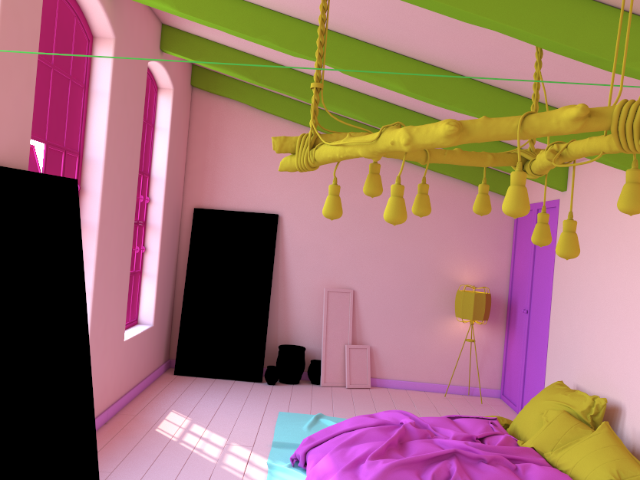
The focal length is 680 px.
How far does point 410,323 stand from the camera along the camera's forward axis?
9.21 meters

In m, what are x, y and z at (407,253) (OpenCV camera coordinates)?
(1.18, 0.18, 9.21)

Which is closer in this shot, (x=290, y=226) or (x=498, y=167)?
(x=498, y=167)

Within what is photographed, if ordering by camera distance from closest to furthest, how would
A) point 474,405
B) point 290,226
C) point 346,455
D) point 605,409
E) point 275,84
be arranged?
point 346,455, point 605,409, point 275,84, point 474,405, point 290,226

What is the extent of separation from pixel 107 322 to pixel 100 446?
114 cm

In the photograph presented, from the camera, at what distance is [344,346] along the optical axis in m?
9.07

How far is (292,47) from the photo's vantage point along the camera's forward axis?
5512mm

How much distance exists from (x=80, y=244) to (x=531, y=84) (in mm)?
3489

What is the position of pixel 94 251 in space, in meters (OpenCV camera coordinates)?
(-1.97, 0.10, 5.85)

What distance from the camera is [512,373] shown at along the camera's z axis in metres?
8.80

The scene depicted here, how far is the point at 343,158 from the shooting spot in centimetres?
321

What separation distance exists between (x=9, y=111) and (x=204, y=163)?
205 inches

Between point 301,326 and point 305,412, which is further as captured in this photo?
point 301,326

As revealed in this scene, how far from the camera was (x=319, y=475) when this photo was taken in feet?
16.7

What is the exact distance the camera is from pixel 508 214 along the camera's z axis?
2.57m

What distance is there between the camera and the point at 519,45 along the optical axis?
176 inches

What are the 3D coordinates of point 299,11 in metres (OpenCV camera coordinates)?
(-0.16, -1.80, 5.32)

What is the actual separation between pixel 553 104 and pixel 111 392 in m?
4.83

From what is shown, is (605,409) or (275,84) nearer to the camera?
(605,409)

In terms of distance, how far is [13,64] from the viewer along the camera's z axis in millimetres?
4012

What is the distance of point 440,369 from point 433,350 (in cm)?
28

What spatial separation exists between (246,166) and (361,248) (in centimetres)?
191

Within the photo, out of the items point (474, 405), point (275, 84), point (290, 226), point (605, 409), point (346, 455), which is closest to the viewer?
point (346, 455)
